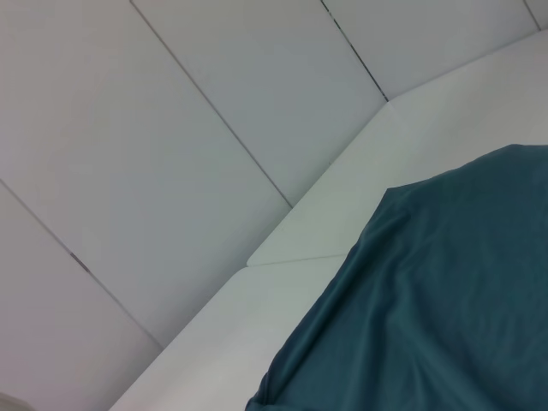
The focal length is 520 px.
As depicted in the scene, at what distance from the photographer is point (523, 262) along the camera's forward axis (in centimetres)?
47.6

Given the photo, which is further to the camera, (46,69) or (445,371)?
(46,69)

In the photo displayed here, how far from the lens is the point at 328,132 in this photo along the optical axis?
121.4cm

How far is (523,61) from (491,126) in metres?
0.22

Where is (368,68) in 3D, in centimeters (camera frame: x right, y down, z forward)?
(22.0, -34.5, 127.9)

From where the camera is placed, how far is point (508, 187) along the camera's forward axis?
1.954 feet

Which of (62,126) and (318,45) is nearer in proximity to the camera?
(62,126)

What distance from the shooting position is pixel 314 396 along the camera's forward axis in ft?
1.69

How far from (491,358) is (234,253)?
691 millimetres

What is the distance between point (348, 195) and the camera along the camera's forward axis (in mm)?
938

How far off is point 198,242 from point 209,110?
267 mm

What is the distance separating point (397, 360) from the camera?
47.5 centimetres

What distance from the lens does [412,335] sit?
0.49m

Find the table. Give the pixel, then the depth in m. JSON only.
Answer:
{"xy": [258, 324], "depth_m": 0.748}

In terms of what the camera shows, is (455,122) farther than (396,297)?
Yes

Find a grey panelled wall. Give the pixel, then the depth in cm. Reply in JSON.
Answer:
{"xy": [170, 128], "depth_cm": 100.2}

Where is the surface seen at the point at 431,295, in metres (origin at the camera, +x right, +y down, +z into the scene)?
(0.153, 0.087, 0.522)

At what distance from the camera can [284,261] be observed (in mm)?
883

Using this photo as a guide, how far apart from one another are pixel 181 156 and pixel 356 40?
1.742 ft
